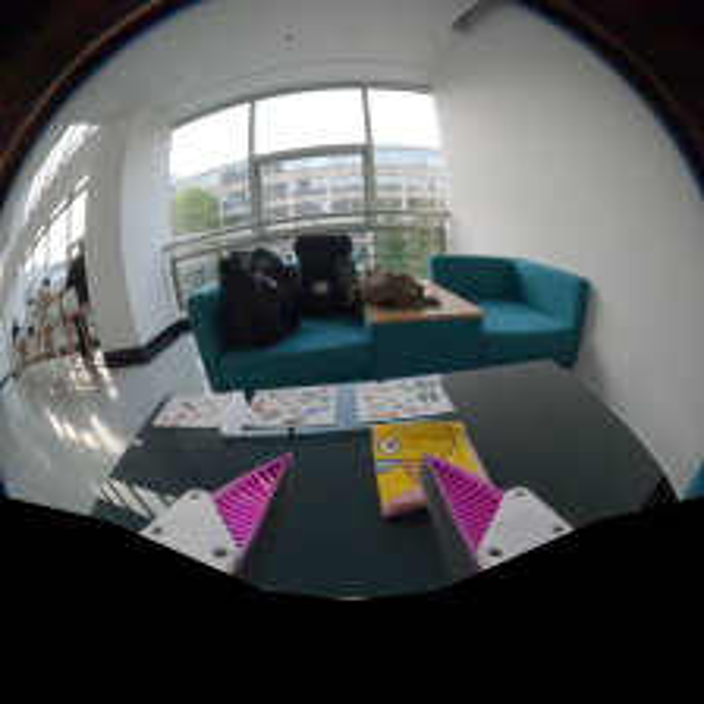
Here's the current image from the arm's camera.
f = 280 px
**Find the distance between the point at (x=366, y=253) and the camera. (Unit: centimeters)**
Approximately 290.2 centimeters

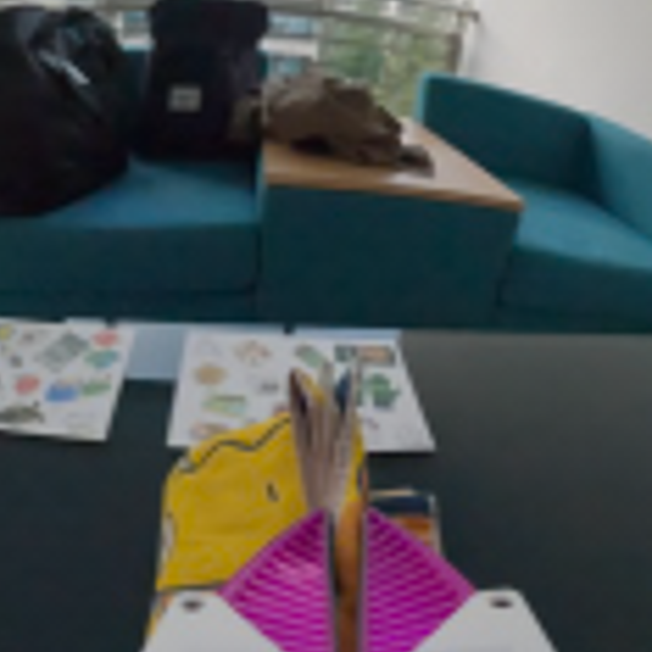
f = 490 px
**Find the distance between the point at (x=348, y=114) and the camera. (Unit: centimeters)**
Approximately 78.8 centimeters

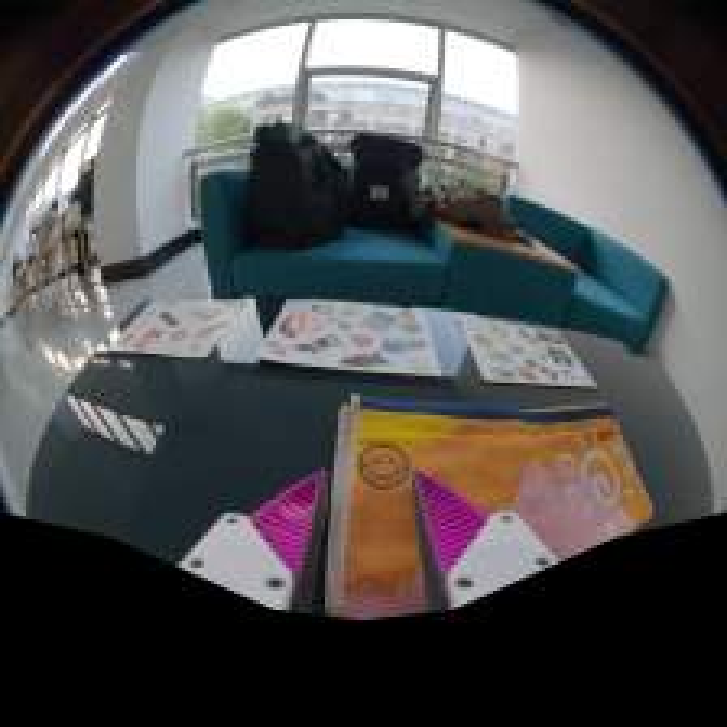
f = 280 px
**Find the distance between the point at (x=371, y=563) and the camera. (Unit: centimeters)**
Approximately 14.6 centimeters

